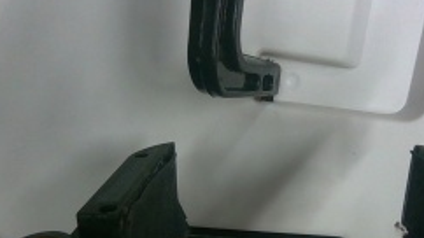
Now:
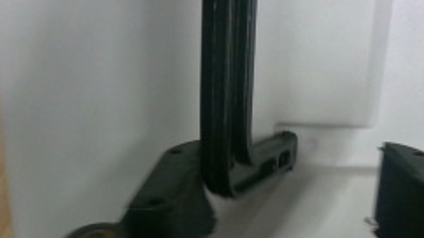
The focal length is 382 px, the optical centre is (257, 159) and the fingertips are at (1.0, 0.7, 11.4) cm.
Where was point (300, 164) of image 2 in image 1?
[282, 99]
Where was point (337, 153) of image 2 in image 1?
[319, 91]
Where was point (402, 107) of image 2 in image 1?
[385, 50]
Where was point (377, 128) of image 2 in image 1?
[360, 69]
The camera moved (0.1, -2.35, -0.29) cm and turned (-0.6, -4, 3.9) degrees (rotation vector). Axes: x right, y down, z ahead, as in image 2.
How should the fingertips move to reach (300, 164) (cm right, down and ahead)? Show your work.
In image 1: (282, 99)
Lens distortion: small
With the camera's turn undone = (282, 99) rotated by (0.6, 4, -3.9) degrees = (305, 92)
Parallax in y = 92 − 164 = -72 px
Pixels from centre = 92 − 159 = -67 px
Depth = (focal length × move down − pixels from centre × move ahead) ÷ parallax = (382 × (-2.35) − (-67) × (-0.29)) ÷ (-72) = (-897.7 − 19.43) ÷ (-72) = -917.13 ÷ (-72) = 12.7 cm
Right of the camera = (x − centre x) × depth ÷ focal length = (300 − 257) × 12.7 ÷ 382 = 1.4 cm
Down from the camera = (y − centre y) × depth ÷ focal length = (164 − 159) × 12.7 ÷ 382 = 0.2 cm
From the fingertips = (right, down, depth) − fingertips = (1.4, 0.2, 12.7) − (1.0, 0.7, 11.4) = (0.4, -0.5, 1.3) cm
Would closing now pinch that exact spot? maybe
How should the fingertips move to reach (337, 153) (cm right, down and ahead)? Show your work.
In image 1: (319, 91)
Lens distortion: small
With the camera's turn undone = (319, 91) rotated by (0.6, 4, -3.9) degrees = (342, 81)
Parallax in y = 81 − 153 = -72 px
Pixels from centre = 81 − 159 = -78 px
Depth = (focal length × move down − pixels from centre × move ahead) ÷ parallax = (382 × (-2.35) − (-78) × (-0.29)) ÷ (-72) = (-897.7 − 22.62) ÷ (-72) = -920.32 ÷ (-72) = 12.8 cm
Right of the camera = (x − centre x) × depth ÷ focal length = (337 − 257) × 12.8 ÷ 382 = 2.7 cm
Down from the camera = (y − centre y) × depth ÷ focal length = (153 − 159) × 12.8 ÷ 382 = -0.2 cm
From the fingertips = (right, down, depth) − fingertips = (2.7, -0.2, 12.8) − (1.0, 0.7, 11.4) = (1.7, -0.9, 1.4) cm
Would closing now pinch that exact spot? no
